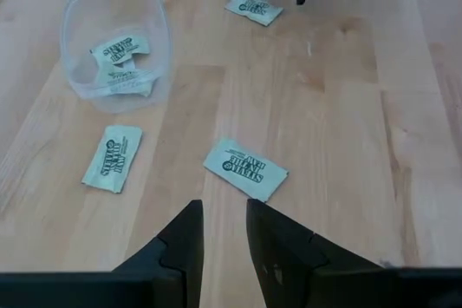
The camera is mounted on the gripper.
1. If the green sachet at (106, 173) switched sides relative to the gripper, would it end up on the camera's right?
yes
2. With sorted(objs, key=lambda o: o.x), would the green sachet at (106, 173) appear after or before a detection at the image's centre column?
before
